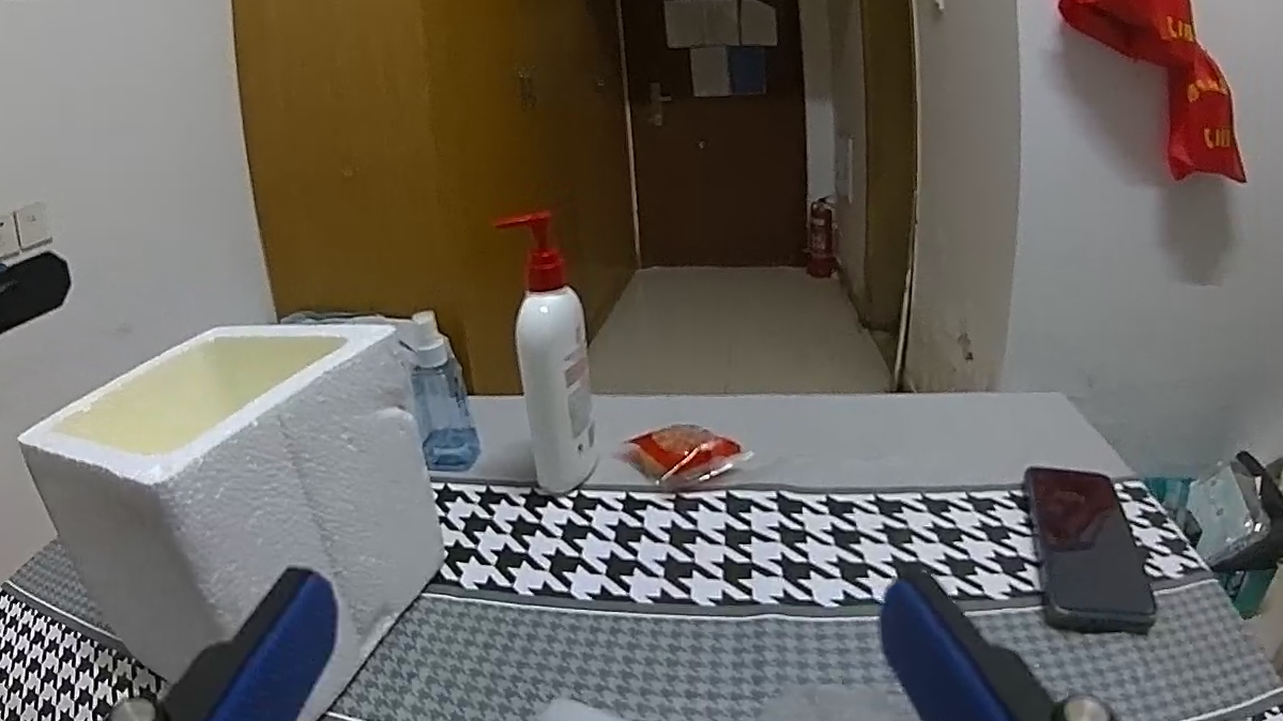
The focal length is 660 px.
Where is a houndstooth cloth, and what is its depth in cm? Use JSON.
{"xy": [713, 546], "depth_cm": 40.7}
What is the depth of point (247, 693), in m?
0.074
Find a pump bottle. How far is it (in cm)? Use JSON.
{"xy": [559, 386], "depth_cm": 44.6}
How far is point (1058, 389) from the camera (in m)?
1.231
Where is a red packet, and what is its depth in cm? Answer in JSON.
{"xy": [686, 456], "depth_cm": 46.4}
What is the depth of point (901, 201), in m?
2.500
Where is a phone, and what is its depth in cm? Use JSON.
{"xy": [1086, 546], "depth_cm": 32.8}
